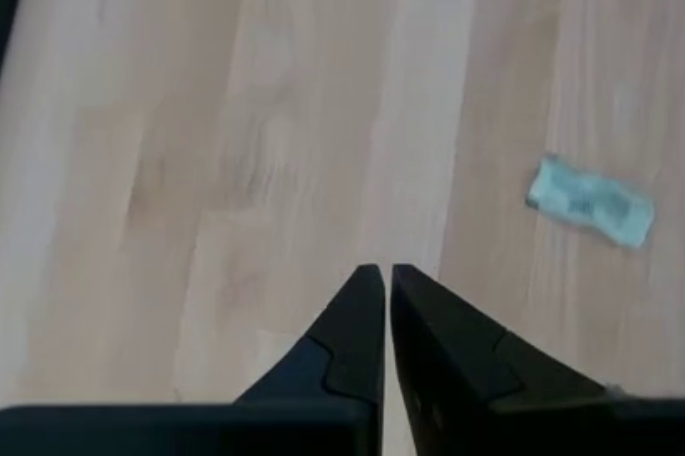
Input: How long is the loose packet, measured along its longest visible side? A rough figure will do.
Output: 6 centimeters
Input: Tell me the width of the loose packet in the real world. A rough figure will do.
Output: 3 centimeters
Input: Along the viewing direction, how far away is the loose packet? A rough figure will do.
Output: 28 centimeters
